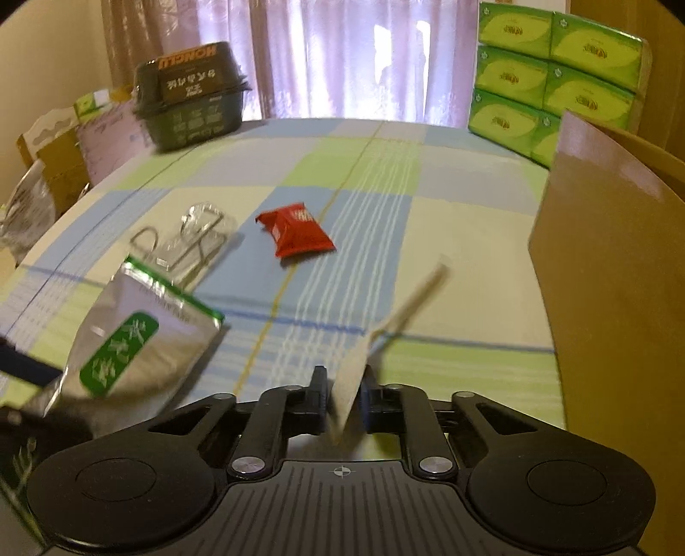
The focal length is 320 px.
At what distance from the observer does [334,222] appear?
10.71 inches

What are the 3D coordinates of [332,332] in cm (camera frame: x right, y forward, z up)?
(-0.5, 19.2, -2.2)

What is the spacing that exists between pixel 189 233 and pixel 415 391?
0.21 m

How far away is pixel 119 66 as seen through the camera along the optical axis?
1080mm

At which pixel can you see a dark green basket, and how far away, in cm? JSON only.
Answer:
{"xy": [191, 107], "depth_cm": 40.5}

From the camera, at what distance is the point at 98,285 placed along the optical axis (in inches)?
9.10

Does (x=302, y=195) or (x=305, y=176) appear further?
(x=305, y=176)

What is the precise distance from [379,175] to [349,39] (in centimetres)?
112.8

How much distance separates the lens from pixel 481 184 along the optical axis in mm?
325

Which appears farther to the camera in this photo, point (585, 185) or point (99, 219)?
point (99, 219)

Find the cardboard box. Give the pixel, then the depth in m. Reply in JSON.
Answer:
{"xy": [612, 265], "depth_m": 0.112}

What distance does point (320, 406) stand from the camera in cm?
9.6

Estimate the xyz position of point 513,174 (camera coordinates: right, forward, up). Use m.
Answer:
(0.221, 0.349, 0.157)

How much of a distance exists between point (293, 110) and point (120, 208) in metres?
1.17

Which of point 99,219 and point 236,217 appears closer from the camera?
point 236,217

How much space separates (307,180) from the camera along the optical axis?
334 millimetres

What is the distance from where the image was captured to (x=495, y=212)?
0.28 metres

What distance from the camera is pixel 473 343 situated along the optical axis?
18.1 centimetres

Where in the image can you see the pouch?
(129, 338)

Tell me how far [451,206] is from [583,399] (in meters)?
0.22

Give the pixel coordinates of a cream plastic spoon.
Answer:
(351, 374)
